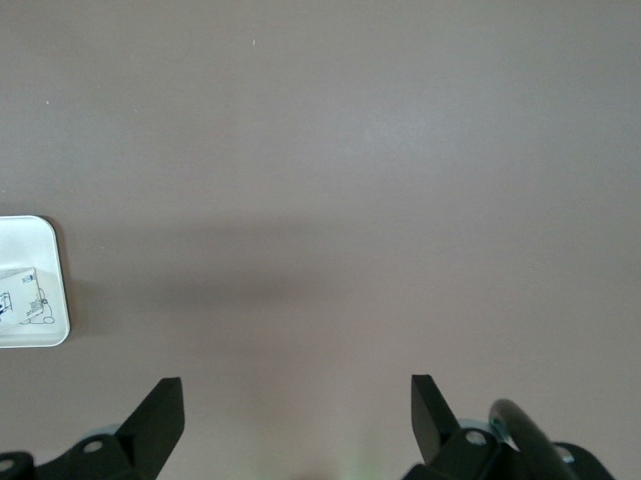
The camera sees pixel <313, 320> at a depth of 63.2 centimetres.
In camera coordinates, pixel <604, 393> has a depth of 64.4 centimetres.
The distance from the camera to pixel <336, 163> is 58.7 centimetres.
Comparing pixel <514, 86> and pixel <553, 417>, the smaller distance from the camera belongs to pixel <514, 86>.
